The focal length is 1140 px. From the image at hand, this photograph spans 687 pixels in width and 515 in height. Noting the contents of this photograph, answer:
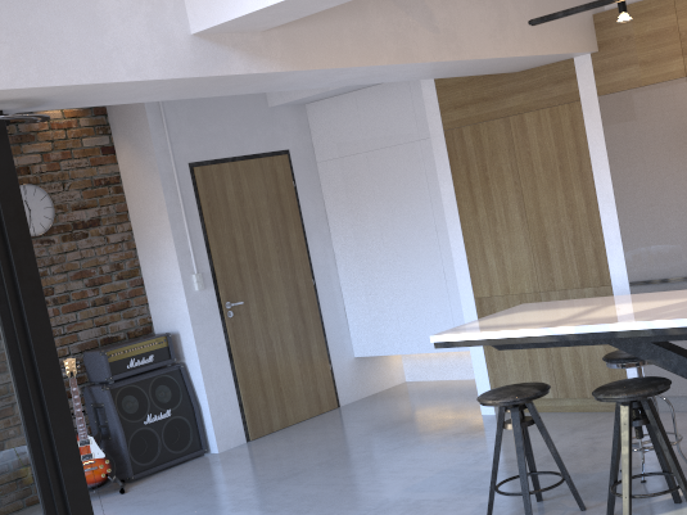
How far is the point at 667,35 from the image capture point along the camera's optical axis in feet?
21.2

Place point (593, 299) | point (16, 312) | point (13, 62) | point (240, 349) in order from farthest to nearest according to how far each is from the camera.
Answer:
point (240, 349) → point (593, 299) → point (16, 312) → point (13, 62)

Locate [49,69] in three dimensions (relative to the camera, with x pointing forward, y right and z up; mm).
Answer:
(4213, -1043, 666)

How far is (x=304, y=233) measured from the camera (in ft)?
30.4

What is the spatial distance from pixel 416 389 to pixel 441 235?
1.50 m

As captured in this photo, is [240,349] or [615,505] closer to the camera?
[615,505]

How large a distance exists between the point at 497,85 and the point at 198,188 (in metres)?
2.46

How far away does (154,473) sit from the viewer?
26.9 ft

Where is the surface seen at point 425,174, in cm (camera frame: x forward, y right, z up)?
(862, 62, 63)

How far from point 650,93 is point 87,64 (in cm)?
356

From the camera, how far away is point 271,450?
817 cm

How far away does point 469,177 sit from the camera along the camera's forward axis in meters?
7.65

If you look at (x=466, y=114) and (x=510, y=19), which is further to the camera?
(x=466, y=114)

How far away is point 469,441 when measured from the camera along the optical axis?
23.7 ft

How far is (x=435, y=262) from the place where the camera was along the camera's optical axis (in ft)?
28.5

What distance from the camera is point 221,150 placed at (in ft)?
28.7

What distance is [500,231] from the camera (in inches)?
297

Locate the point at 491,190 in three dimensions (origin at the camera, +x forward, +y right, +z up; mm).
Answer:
(7532, 981, 444)

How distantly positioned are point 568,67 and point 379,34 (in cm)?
194

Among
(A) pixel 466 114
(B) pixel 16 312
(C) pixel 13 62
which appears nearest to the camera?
(C) pixel 13 62

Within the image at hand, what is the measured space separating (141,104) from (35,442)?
414 centimetres

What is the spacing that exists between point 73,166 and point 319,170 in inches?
78.8

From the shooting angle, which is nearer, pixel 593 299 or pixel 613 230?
pixel 593 299
